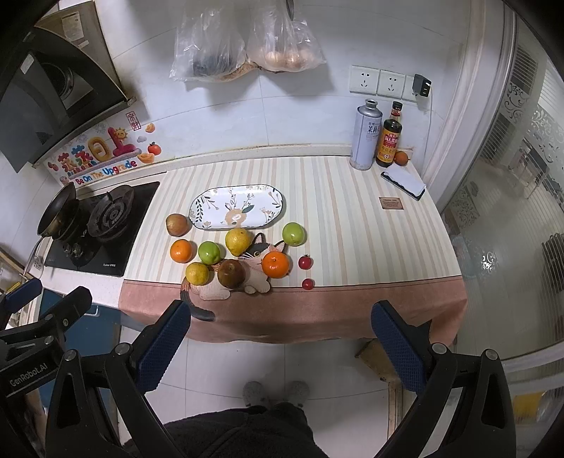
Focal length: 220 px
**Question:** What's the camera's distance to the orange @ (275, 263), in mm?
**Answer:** About 480 millimetres from the camera.

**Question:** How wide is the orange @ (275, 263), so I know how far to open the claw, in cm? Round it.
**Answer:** 6 centimetres

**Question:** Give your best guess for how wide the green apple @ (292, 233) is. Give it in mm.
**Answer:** About 54 millimetres.

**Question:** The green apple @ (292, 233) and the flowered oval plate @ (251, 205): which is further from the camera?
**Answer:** It would be the flowered oval plate.

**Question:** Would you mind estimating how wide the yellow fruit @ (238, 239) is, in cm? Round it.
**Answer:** Around 6 centimetres, I'd say.

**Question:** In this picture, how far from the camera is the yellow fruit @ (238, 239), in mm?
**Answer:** 510 millimetres, roughly.

